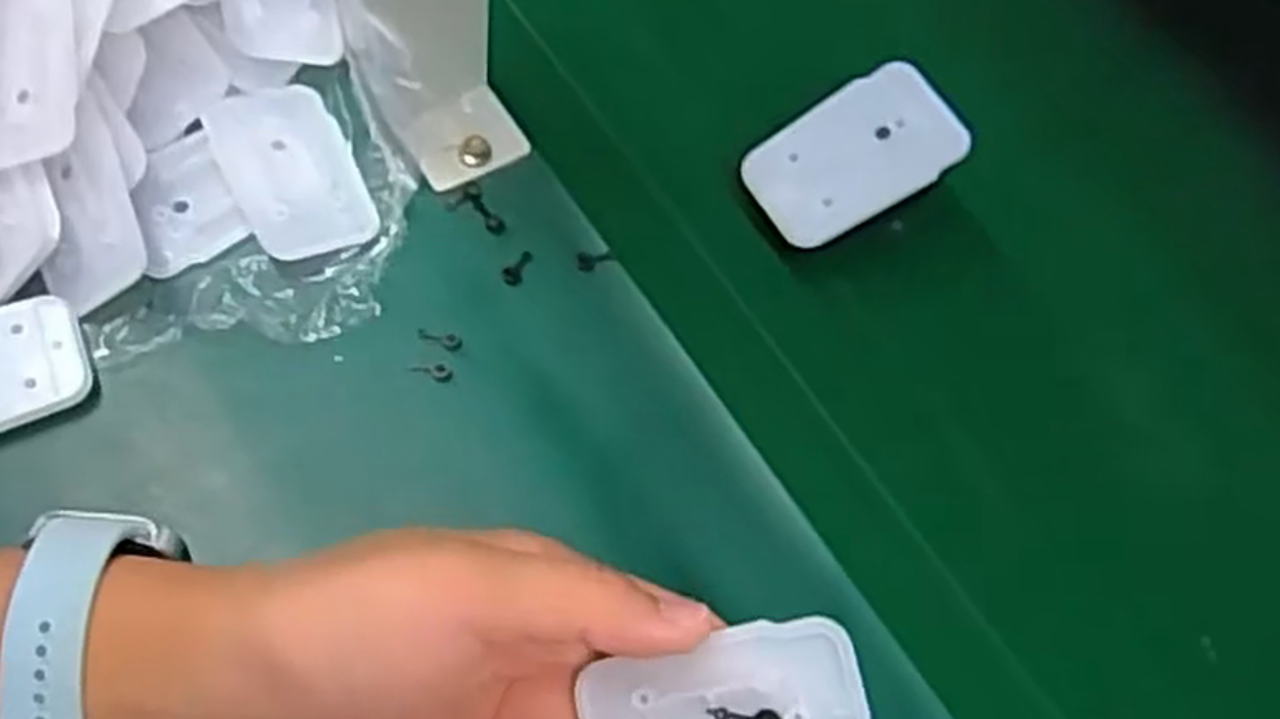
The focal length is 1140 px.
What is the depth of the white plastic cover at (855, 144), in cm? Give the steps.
Edges: (766, 216), (943, 98)
Actual size ≈ 7.3 cm
Size in pixels = √((943 − 766)² + (216 − 98)²) = 213 px
Depth = focal length × actual size ÷ size in pixels = 1140 × 7.3 ÷ 213 = 39.1 cm
